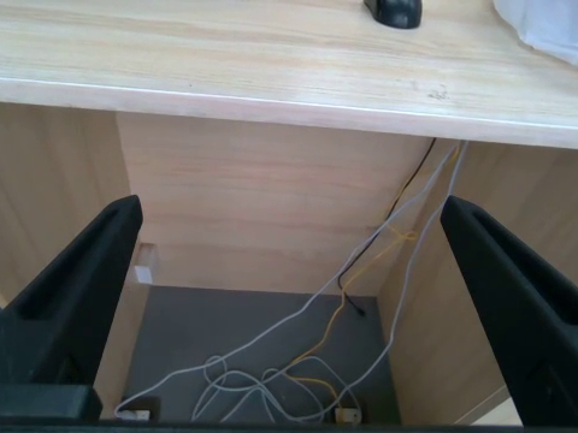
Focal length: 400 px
Input: Is the point at [558, 142] set back farther from the camera than the point at [210, 238]?
Output: No
Input: Which one is closer up, the point at [325, 374] or the point at [358, 42]?
Output: Looks like the point at [358, 42].
Input: What is the distance between the camera and the point at [307, 339]? A rough figure will do.
Output: Its depth is about 1168mm.
Input: camera to the point at [372, 254] distance pls
A rough figure will do.
Output: Looks like 1144mm.
Input: How far off is the point at [558, 142] from the point at [358, 42]? A rough figure will do.
Output: About 187mm apart.
